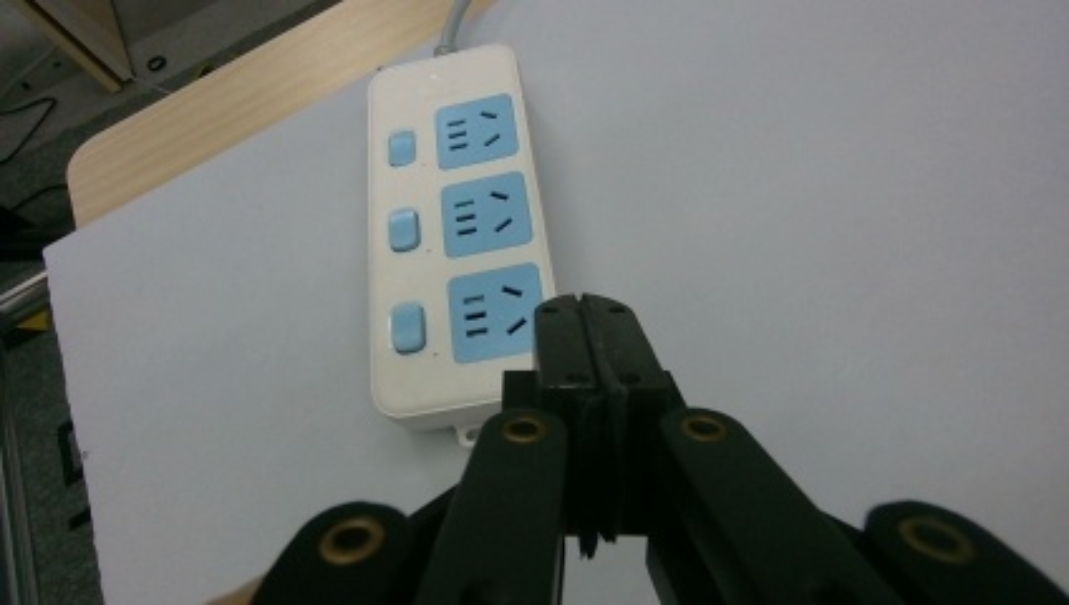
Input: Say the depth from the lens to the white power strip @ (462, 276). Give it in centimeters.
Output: Somewhere near 20.5 centimeters.
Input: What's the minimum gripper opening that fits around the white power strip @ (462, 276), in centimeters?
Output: About 6.9 centimeters across.
